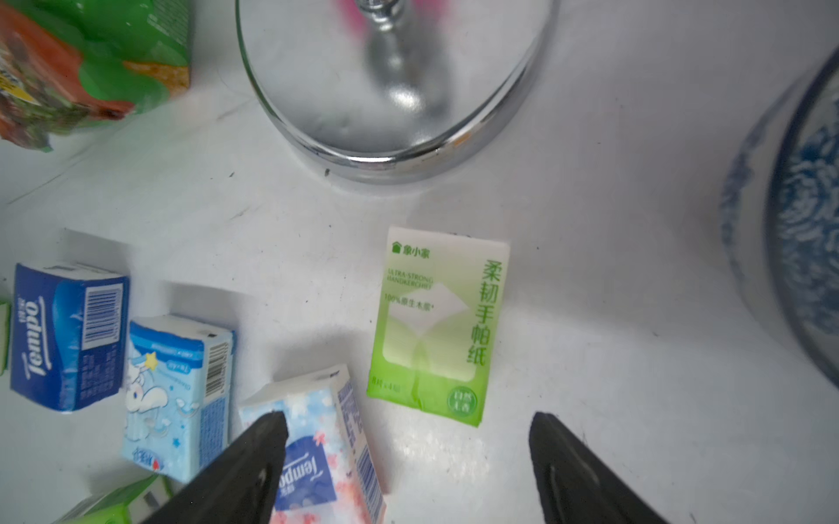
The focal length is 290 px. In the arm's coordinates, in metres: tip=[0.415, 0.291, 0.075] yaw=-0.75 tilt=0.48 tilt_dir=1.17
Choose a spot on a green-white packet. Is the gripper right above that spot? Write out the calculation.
Green-white packet: pixel (436, 326)
Where the gripper would land: (423, 388)
Error right in the picture ≈ 0.005 m
Error up in the picture ≈ 0.025 m
Picture right, in the arm's axes = (cos(yaw), sin(yaw)) = (cos(-0.75), sin(-0.75)) = (0.732, -0.682)
Picture up, in the arm's axes = (-sin(yaw), cos(yaw)) = (0.682, 0.732)
Move = error right * picture right + error up * picture up = 0.005 * (0.732, -0.682) + 0.025 * (0.682, 0.732) = (0.021, 0.015) m
Goal = tip + move = (0.415, 0.291) + (0.021, 0.015) = (0.436, 0.306) m
Length of the move = sqrt(0.021^2 + 0.015^2) = 0.026 m
Lined up (within 0.02 m)? 0.026 >= 0.02, so no
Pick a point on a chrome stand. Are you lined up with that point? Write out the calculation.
Chrome stand: pixel (391, 136)
Where the gripper would land: (423, 388)
Error right in the picture ≈ -0.017 m
Error up in the picture ≈ 0.103 m
Picture right, in the arm's axes = (cos(yaw), sin(yaw)) = (cos(-0.75), sin(-0.75)) = (0.732, -0.682)
Picture up, in the arm's axes = (-sin(yaw), cos(yaw)) = (0.682, 0.732)
Move = error right * picture right + error up * picture up = -0.017 * (0.732, -0.682) + 0.103 * (0.682, 0.732) = (0.058, 0.087) m
Goal = tip + move = (0.415, 0.291) + (0.058, 0.087) = (0.473, 0.378) m
Length of the move = sqrt(0.058^2 + 0.087^2) = 0.105 m
Lined up (within 0.02 m)? 0.105 >= 0.02, so no
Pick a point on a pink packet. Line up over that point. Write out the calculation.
Pink packet: pixel (317, 454)
Where the gripper would land: (423, 388)
Error right in the picture ≈ -0.051 m
Error up in the picture ≈ -0.035 m
Picture right, in the arm's axes = (cos(yaw), sin(yaw)) = (cos(-0.75), sin(-0.75)) = (0.732, -0.682)
Picture up, in the arm's axes = (-sin(yaw), cos(yaw)) = (0.682, 0.732)
Move = error right * picture right + error up * picture up = -0.051 * (0.732, -0.682) + (-0.035) * (0.682, 0.732) = (-0.061, 0.009) m
Goal = tip + move = (0.415, 0.291) + (-0.061, 0.009) = (0.354, 0.300) m
Length of the move = sqrt((-0.061)^2 + 0.009^2) = 0.062 m
Lined up to begin with (within 0.02 m)? 0.062 >= 0.02, so no
